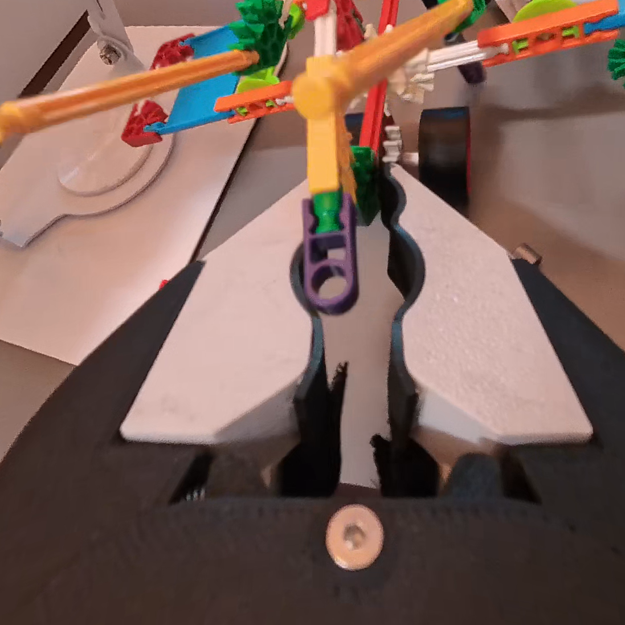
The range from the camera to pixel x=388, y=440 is 18.3 centimetres.
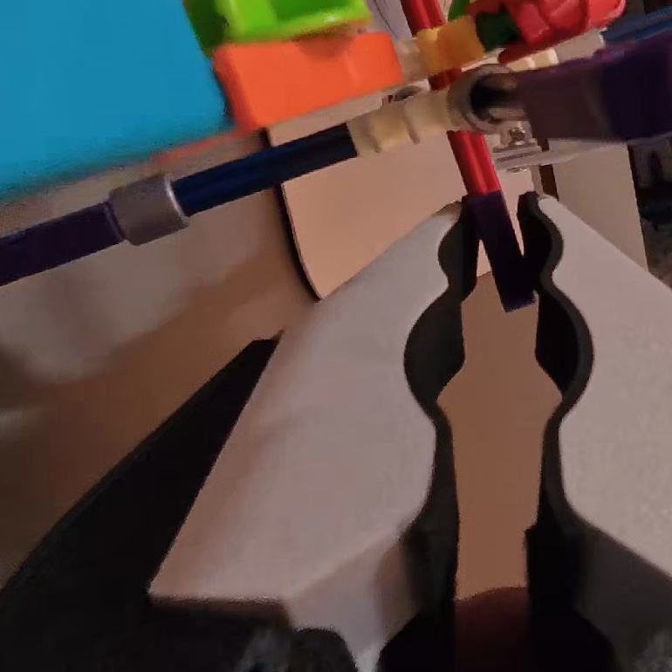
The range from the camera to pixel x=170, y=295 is 17.1 centimetres.
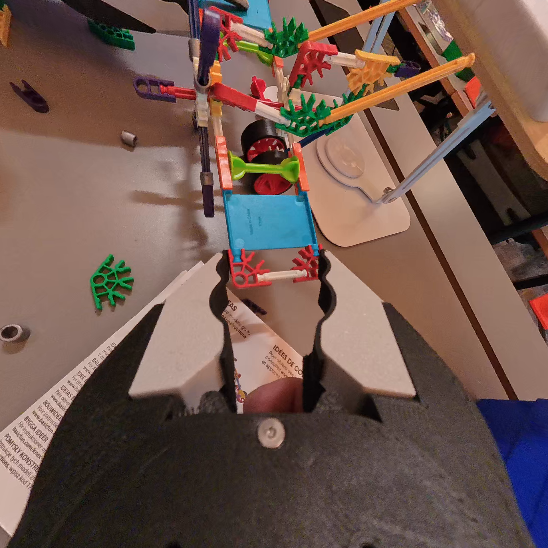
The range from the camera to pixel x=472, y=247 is 38.2 centimetres.
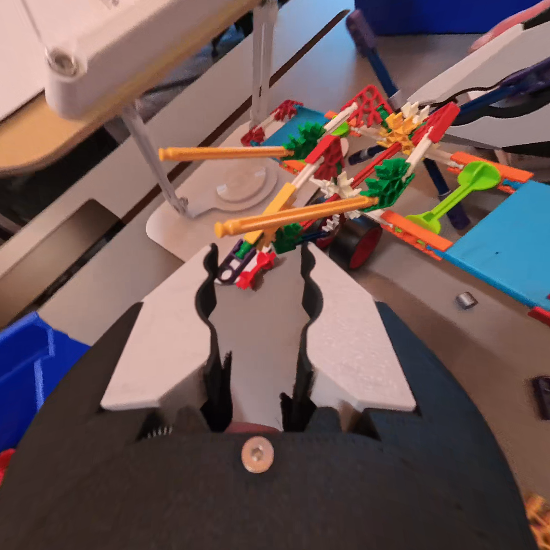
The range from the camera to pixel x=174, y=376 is 6.6 centimetres.
